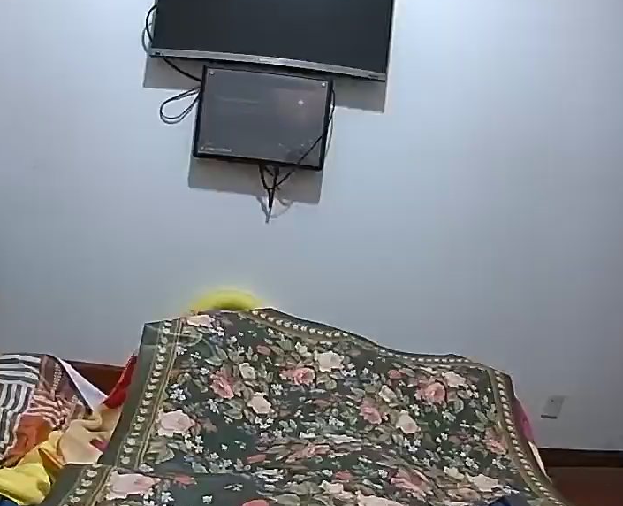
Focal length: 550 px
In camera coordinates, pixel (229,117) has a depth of 159.0 centimeters.
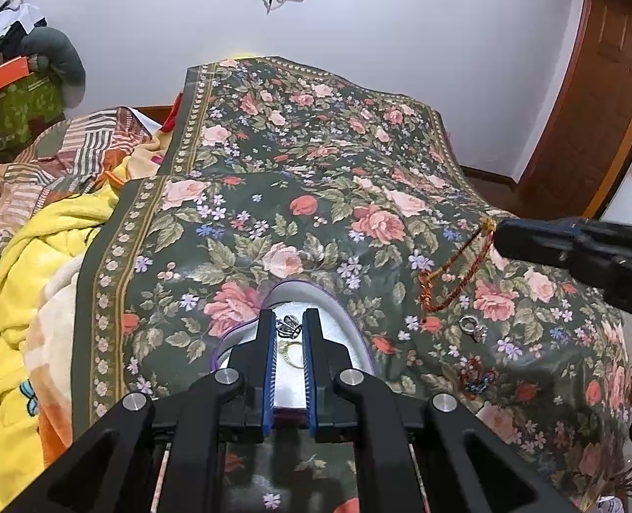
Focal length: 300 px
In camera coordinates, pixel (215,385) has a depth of 7.3 centimeters.
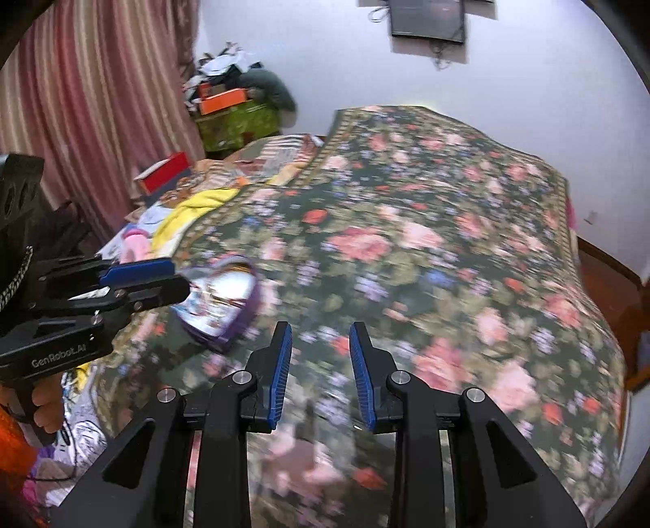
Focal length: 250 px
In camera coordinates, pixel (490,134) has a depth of 98.2 centimeters.
